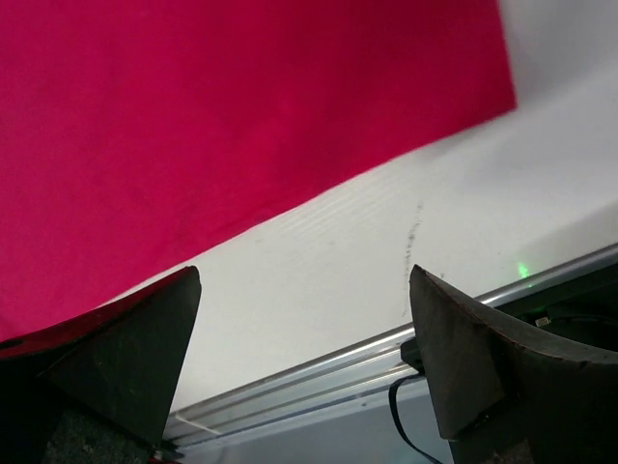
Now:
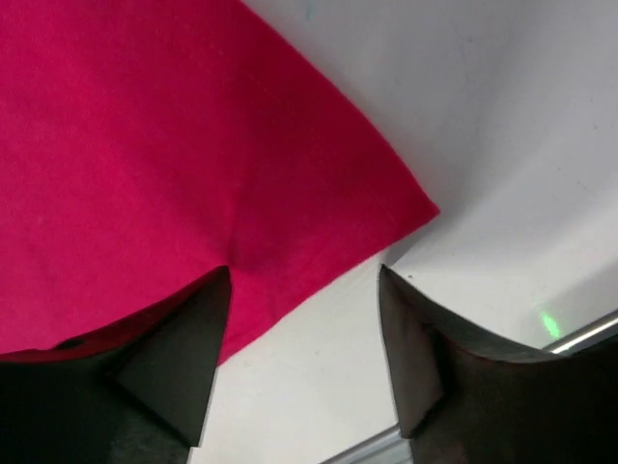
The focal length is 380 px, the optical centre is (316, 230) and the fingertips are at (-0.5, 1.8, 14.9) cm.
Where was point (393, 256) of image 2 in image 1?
[433, 154]
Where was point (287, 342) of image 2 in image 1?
[309, 224]
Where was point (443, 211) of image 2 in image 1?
[519, 107]
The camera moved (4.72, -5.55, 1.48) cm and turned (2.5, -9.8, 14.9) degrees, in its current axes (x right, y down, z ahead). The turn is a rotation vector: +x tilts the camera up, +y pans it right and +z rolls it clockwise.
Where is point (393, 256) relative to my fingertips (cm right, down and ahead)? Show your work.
Match in image 1: (433, 154)
Lens distortion: small
Without the rotation = (433, 154) rotated by (-2.5, 9.8, -14.9) degrees = (483, 129)
Disparity in y = 129 - 256 = -127 px
Pixels from centre = 129 - 230 = -101 px
Depth = (focal length * move down - pixels from centre * move ahead) / disparity = (380 * (-5.55) - (-101) * 1.48) / (-127) = (-2109 - (-149.48)) / (-127) = -1959.52 / (-127) = 15.4 cm
Right of the camera = (x - centre x) * depth / focal length = (393 - 316) * 15.4 / 380 = 3.1 cm
Down from the camera = (y - centre y) * depth / focal length = (256 - 230) * 15.4 / 380 = 1.1 cm
Offset = (right, down, depth) - fingertips = (3.1, 1.1, 15.4) - (-0.5, 1.8, 14.9) = (3.6, -0.7, 0.5) cm
Between the fingers? maybe
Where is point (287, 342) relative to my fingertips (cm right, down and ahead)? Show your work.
Match in image 1: (309, 224)
Lens distortion: small
Without the rotation = (309, 224) rotated by (-2.5, 9.8, -14.9) degrees = (375, 234)
Disparity in y = 234 - 342 = -108 px
Pixels from centre = 234 - 230 = 4 px
Depth = (focal length * move down - pixels from centre * move ahead) / disparity = (380 * (-5.55) - 4 * 1.48) / (-108) = (-2109 - 5.92) / (-108) = -2114.92 / (-108) = 19.6 cm
Right of the camera = (x - centre x) * depth / focal length = (287 - 316) * 19.6 / 380 = -1.5 cm
Down from the camera = (y - centre y) * depth / focal length = (342 - 230) * 19.6 / 380 = 5.8 cm
Offset = (right, down, depth) - fingertips = (-1.5, 5.8, 19.6) - (-0.5, 1.8, 14.9) = (-1.0, 4.0, 4.7) cm
Between the fingers? no
